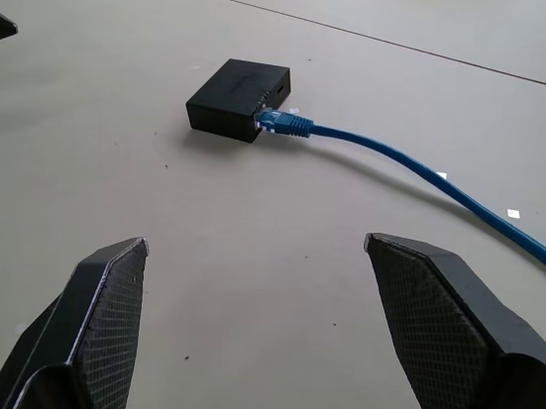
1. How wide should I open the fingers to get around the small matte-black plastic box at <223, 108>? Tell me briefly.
About 50 millimetres, judging by the image.
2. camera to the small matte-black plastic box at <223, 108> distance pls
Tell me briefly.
It's 227 millimetres away.
